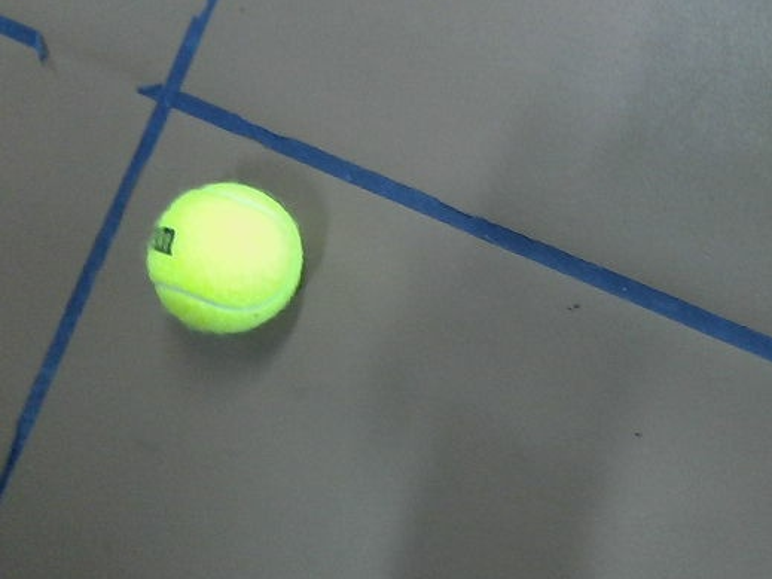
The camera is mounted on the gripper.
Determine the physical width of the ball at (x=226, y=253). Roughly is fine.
7 cm
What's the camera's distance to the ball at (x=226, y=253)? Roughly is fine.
29 cm
